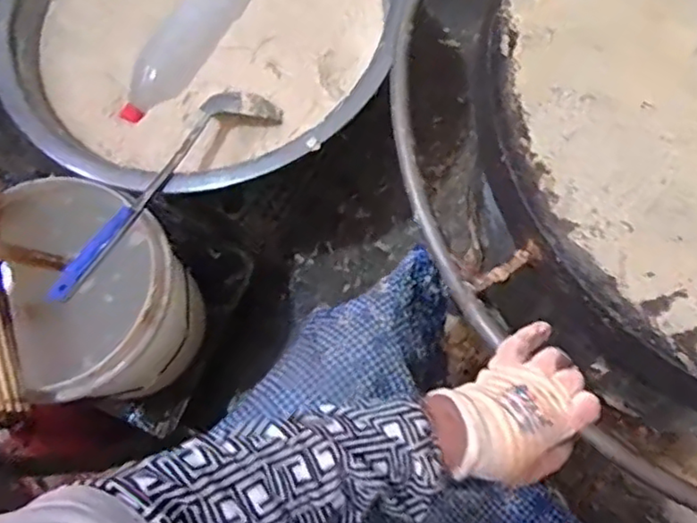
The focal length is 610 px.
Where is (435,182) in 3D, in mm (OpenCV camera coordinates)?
(162, -146, 1129)

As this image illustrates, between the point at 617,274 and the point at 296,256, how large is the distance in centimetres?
70.1

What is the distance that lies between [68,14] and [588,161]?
2.437ft

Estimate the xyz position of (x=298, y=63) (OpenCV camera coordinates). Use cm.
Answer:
(-6.7, -27.1, 84.5)

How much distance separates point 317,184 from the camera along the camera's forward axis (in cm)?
110.7

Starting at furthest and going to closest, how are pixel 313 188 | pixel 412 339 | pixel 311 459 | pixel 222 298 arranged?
pixel 313 188 → pixel 222 298 → pixel 412 339 → pixel 311 459

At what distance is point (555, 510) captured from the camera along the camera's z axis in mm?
613

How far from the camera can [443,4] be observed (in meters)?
1.263

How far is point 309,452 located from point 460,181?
2.596 feet

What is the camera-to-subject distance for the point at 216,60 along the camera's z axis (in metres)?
0.849

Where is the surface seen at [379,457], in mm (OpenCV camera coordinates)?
(21, 132, 416)

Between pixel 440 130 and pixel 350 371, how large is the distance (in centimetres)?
69.6

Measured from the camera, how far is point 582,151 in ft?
1.745

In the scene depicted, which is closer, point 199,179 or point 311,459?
point 311,459

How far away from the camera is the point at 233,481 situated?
1.186ft

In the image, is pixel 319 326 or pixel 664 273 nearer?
pixel 664 273

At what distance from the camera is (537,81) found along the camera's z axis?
0.554 m

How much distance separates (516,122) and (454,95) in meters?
0.630

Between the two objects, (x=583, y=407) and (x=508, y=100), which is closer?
(x=583, y=407)

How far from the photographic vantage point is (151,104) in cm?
86.0

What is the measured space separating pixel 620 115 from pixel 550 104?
62 millimetres

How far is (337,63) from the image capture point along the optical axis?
847 mm

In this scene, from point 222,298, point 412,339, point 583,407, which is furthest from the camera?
point 222,298
